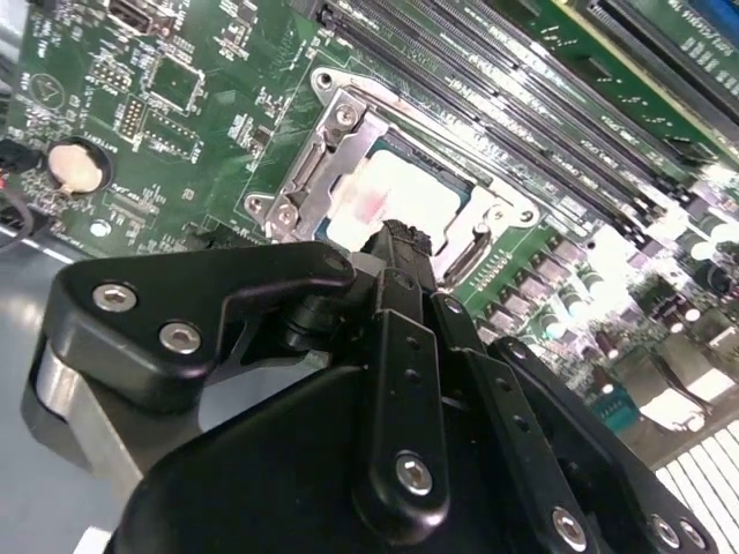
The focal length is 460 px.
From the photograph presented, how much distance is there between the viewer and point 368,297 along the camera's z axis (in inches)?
4.58

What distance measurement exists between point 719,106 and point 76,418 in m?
0.200

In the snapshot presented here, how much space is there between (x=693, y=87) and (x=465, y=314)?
0.112 metres

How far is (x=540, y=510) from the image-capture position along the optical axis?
0.065m

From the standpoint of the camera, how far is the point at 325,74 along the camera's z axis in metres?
0.161

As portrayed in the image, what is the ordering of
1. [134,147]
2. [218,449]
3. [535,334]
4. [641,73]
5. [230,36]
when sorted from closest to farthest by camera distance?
[218,449] → [641,73] → [230,36] → [134,147] → [535,334]

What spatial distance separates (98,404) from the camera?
6.5 centimetres

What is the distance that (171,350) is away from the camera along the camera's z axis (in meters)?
0.066

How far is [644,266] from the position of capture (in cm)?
19.4

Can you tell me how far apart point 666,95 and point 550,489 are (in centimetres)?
11.8

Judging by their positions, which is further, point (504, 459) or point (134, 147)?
point (134, 147)

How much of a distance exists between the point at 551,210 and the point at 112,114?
17.3cm

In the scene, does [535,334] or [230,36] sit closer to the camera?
[230,36]

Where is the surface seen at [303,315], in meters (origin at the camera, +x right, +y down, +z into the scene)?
(-0.015, 0.009, 0.106)

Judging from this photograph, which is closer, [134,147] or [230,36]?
[230,36]

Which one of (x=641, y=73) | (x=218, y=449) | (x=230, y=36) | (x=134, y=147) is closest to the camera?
(x=218, y=449)

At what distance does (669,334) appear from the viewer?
0.696ft

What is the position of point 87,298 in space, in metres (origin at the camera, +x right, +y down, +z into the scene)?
(-0.041, 0.003, 0.066)

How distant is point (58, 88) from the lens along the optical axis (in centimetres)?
16.6

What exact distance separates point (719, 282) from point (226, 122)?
20.3cm

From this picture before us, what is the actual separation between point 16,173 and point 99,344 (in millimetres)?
151

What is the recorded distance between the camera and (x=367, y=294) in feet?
0.385

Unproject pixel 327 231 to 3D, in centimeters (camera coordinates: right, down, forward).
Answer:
(-1.6, -1.7, 18.4)
